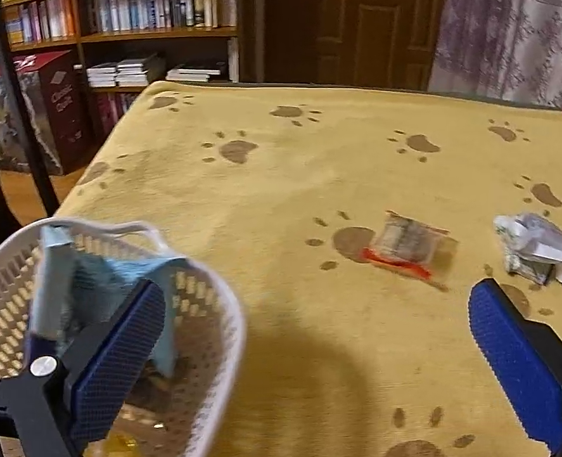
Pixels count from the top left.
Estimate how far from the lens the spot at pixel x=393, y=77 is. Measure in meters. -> The depth is 1.66 meters.
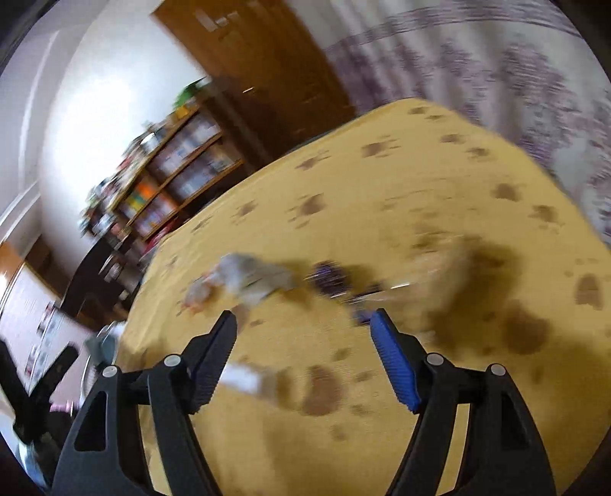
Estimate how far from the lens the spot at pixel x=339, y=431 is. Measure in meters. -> The depth is 0.13 meters.
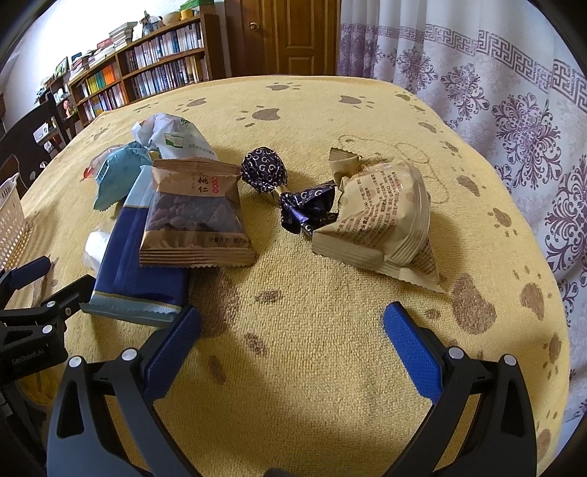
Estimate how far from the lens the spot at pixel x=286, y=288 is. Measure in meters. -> The depth is 0.12 meters.
